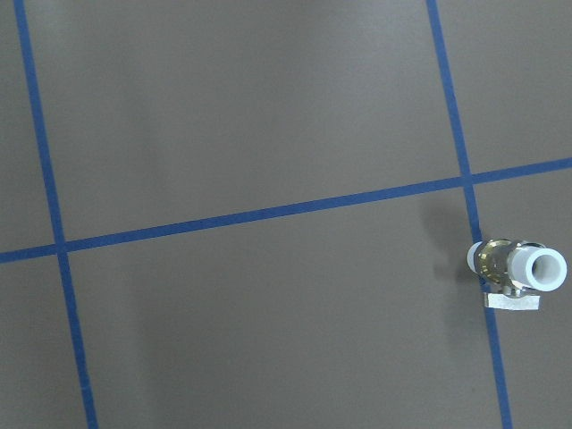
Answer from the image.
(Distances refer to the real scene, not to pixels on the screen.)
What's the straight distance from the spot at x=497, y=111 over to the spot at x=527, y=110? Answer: 0.030 m
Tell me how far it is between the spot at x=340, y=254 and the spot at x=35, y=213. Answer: 0.296 m
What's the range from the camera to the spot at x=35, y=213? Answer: 0.398 m
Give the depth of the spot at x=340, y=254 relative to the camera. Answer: 0.403 m
